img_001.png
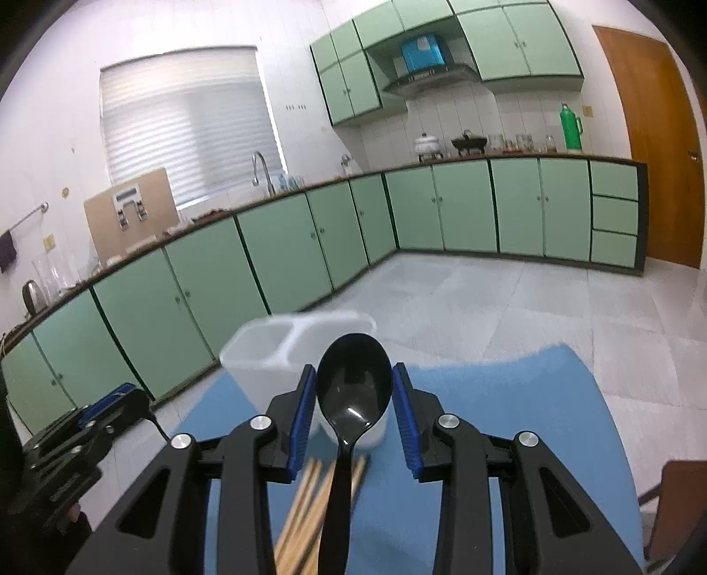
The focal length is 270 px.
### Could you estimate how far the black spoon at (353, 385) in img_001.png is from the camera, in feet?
~0.3 feet

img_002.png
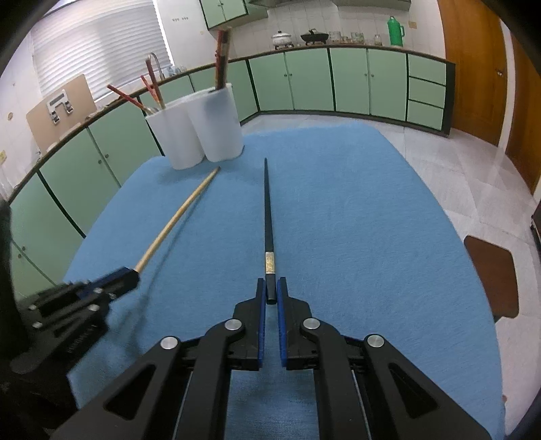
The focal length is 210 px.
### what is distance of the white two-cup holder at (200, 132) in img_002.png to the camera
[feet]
~1.0 feet

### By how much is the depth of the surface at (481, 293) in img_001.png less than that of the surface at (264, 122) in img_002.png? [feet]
1.8 feet

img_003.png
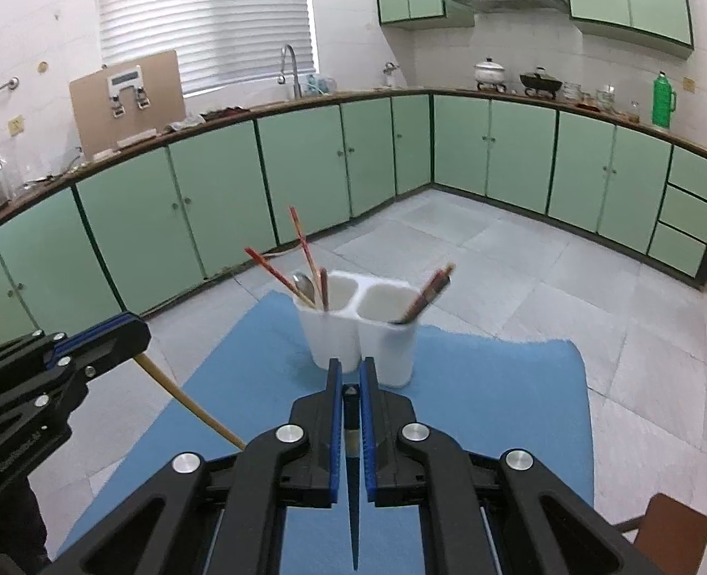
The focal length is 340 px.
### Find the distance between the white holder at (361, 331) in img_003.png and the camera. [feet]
~1.2 feet

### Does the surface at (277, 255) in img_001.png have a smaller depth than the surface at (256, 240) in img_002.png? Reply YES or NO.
NO

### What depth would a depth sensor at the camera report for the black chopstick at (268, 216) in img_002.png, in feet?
~0.7 feet

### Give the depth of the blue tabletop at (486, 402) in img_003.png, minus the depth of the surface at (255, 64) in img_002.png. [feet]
-4.4 feet

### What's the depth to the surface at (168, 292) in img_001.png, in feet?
~3.6 feet

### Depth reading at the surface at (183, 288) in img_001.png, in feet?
~3.8 feet

